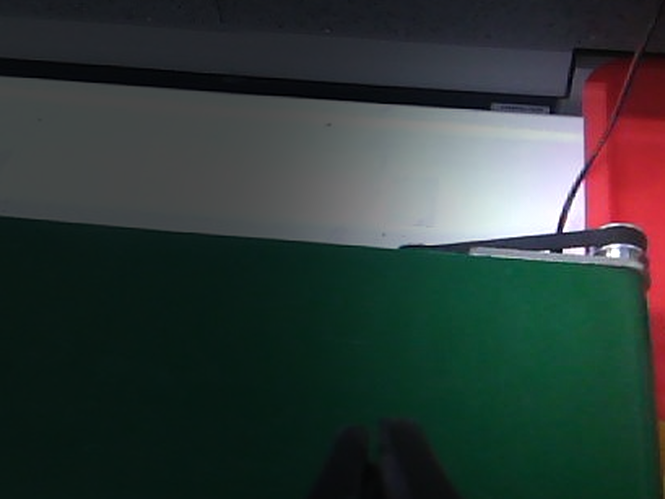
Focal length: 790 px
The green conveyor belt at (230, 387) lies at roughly thirty-two centimetres from the camera.
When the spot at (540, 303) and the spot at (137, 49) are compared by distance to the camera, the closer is the spot at (540, 303).
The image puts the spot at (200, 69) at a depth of fifty-six centimetres.
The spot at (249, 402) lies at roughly thirty-two centimetres from the camera.
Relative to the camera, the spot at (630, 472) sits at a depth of twenty-eight centimetres.
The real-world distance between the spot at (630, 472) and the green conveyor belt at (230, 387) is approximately sixteen centimetres.
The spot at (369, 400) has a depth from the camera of thirty-one centimetres.
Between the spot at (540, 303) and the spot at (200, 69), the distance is thirty-two centimetres.
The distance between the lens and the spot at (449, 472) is twenty-nine centimetres.
